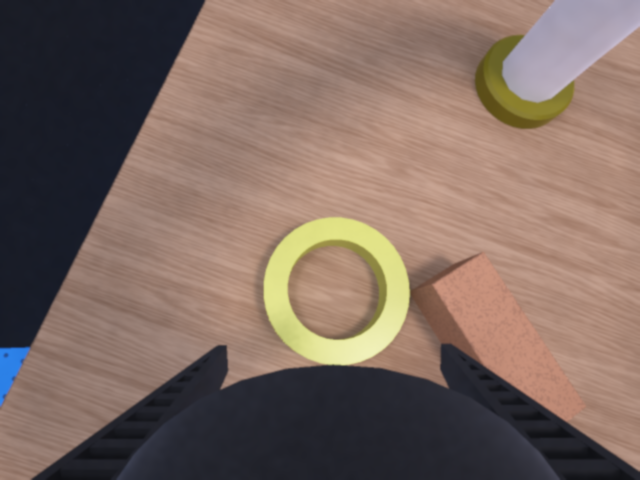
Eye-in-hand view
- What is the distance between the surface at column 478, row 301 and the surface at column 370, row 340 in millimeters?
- 82 millimeters
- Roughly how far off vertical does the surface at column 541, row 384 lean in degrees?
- 90°
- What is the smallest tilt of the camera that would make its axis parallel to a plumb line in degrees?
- 15°
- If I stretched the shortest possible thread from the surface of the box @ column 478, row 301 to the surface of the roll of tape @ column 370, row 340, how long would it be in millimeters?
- 7 millimeters
